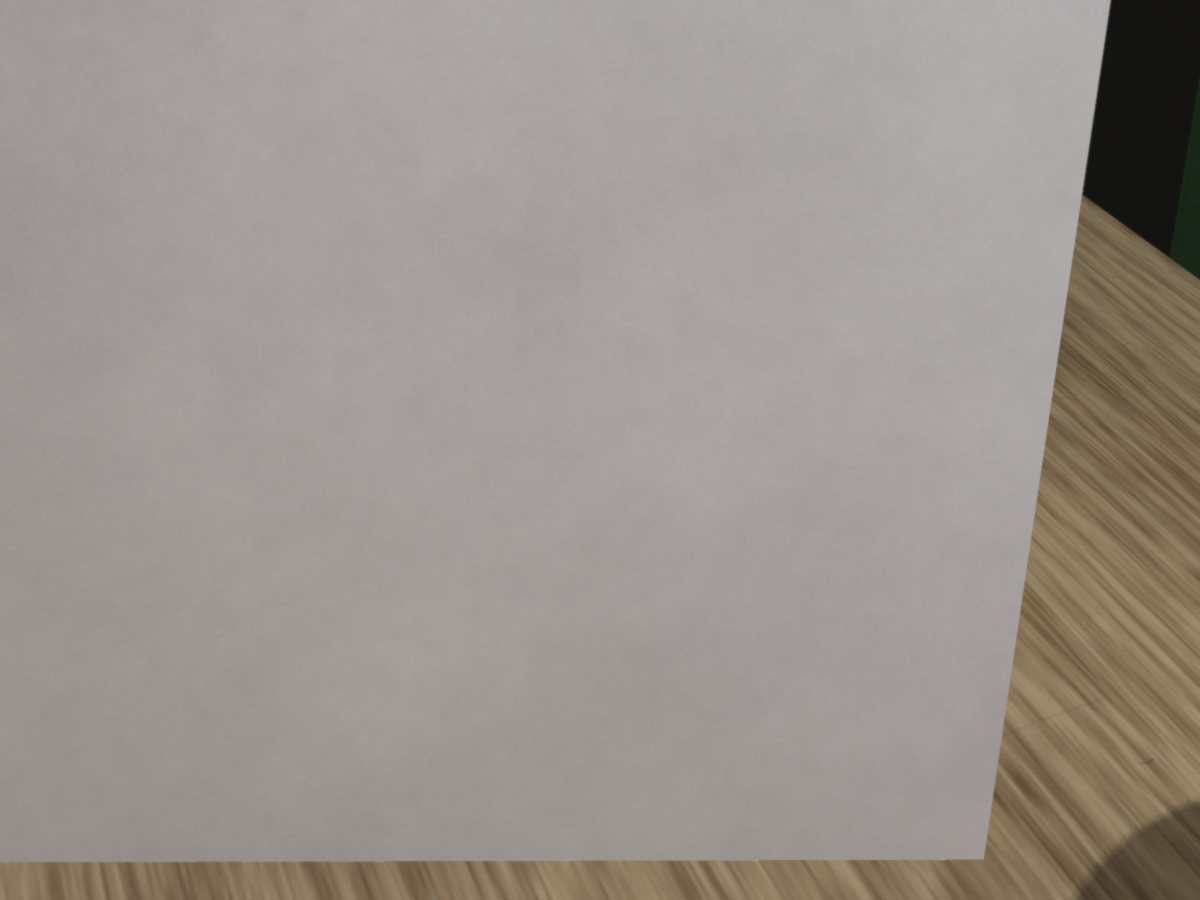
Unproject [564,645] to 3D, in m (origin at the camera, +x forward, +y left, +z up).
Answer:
(0.445, 0.007, -0.037)

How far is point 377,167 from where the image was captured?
40.0cm

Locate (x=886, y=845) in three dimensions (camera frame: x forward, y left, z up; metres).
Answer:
(0.471, -0.058, -0.080)

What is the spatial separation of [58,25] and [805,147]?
12.7 centimetres

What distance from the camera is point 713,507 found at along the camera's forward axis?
434 millimetres

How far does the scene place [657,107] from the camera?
1.307 feet

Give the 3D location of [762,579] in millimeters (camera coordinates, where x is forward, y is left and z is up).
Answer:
(441, -31, -24)

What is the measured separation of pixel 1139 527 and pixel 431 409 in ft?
0.833

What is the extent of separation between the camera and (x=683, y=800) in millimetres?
463

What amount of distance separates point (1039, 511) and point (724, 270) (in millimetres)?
226

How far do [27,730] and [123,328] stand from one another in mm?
86

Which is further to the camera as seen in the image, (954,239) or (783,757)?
(783,757)

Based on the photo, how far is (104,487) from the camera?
0.423 metres

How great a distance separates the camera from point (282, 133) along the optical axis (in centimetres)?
39.6

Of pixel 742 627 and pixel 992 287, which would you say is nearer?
pixel 992 287

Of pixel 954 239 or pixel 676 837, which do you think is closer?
pixel 954 239

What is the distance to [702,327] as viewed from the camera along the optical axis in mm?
417

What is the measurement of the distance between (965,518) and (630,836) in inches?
3.68

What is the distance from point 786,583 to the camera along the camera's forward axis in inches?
17.41

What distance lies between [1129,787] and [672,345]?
0.158 m

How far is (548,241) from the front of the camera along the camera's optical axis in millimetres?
408
